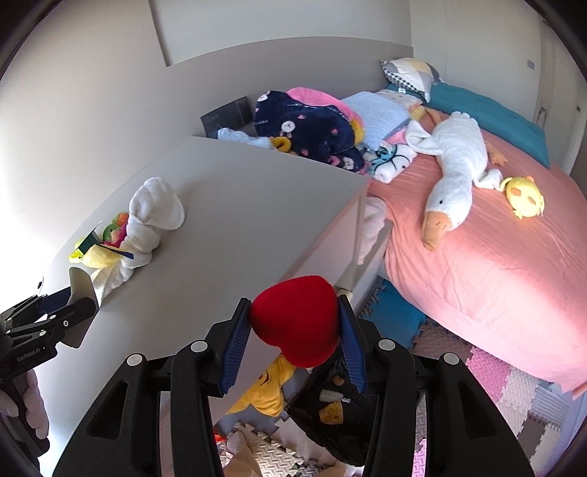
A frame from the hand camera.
- what depth is the plush goose at [451, 161] at
Give it in mm.
- The estimated depth of the plush goose at [451, 161] from the camera is 607 millimetres.
- From the camera, how far is the red heart-shaped sponge at [295, 323] in mm?
- Measured from the camera, the red heart-shaped sponge at [295, 323] is 104 millimetres away.
- What's the spatial distance between the black trash bag at [330, 422] and point [392, 225] in mm?
- The black trash bag at [330, 422] and point [392, 225] sit about 714 millimetres from each other.
